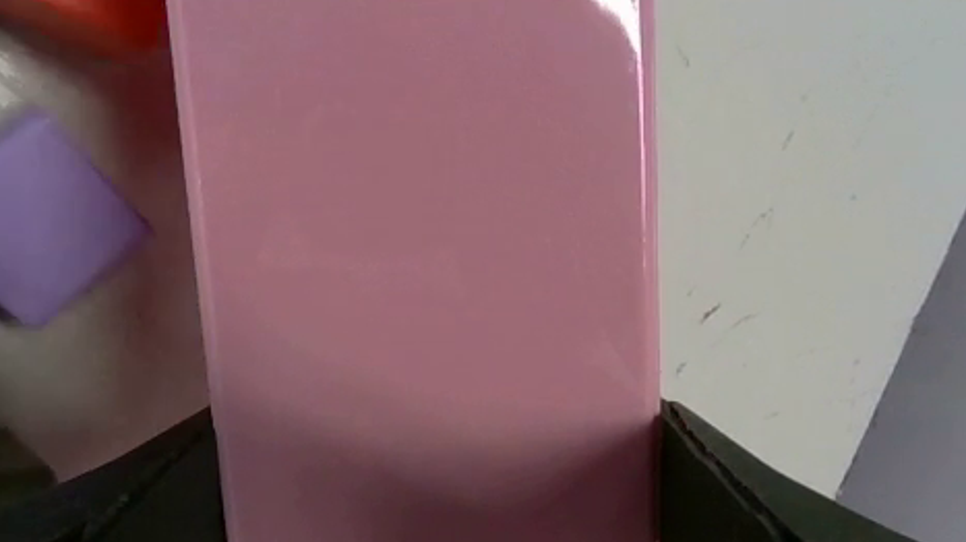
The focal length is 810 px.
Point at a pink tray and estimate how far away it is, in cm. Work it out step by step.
Position in the image: (412, 32)
Opposite edges: (201, 296), (654, 289)
Size in the image = sqrt((654 - 201)^2 + (296 - 289)^2) = 453 px
Real size ≈ 6.8 cm
Depth = focal length * real size / size in the image = 810 * 6.8 / 453 = 12.2 cm
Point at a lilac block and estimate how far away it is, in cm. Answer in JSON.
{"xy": [25, 218], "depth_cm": 14.5}
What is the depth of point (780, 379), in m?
0.36
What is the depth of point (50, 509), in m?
0.09
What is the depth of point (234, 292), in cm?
11.6
